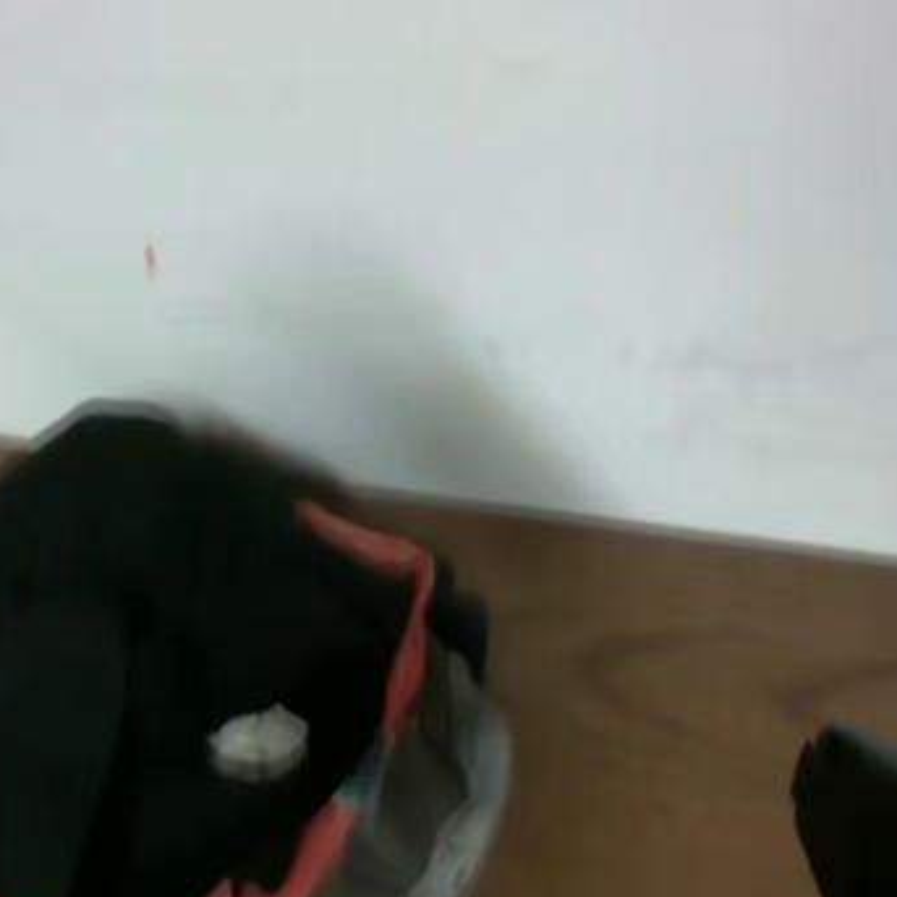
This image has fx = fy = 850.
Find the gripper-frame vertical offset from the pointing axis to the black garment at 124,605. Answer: down: 4.7 in
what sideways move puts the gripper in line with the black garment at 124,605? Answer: left: 4.2 in
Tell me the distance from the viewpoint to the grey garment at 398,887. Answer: 13.6 in
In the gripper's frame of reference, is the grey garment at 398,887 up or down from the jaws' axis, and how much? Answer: down: 9.2 in
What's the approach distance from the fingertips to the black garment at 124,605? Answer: 8.0 in
